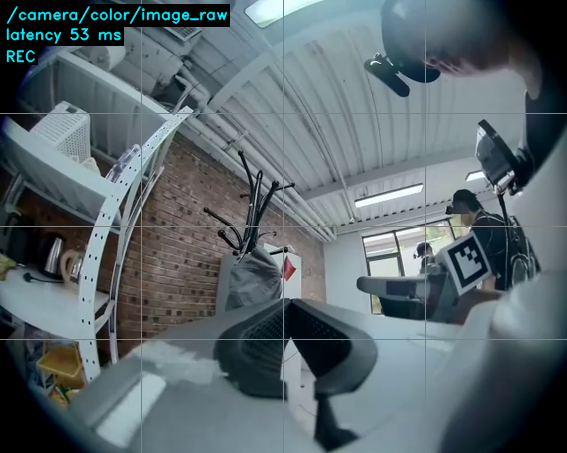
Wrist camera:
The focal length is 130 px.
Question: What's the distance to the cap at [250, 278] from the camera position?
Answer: Somewhere near 12.7 inches.

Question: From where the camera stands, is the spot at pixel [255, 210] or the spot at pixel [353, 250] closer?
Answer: The spot at pixel [255, 210].

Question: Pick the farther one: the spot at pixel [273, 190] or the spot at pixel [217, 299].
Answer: The spot at pixel [217, 299] is the more distant one.

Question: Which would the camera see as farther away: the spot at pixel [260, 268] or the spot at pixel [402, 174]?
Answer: The farther one is the spot at pixel [402, 174].

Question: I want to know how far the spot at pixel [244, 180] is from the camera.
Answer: The depth is 65.8 inches.

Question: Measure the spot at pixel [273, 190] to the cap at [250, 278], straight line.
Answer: 9.6 inches or so.

